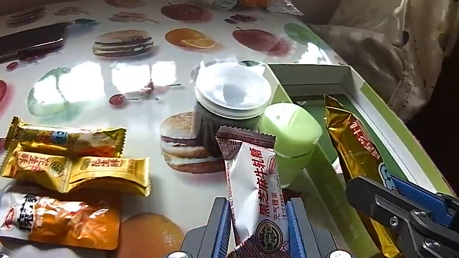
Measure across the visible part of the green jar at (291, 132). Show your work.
Actual span ≈ 6.1 cm
Edges: (280, 102), (305, 167)
Span in the image = √((305 − 280)² + (167 − 102)²) = 70 px
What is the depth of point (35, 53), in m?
0.293
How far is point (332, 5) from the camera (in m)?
0.761
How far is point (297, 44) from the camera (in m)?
0.468
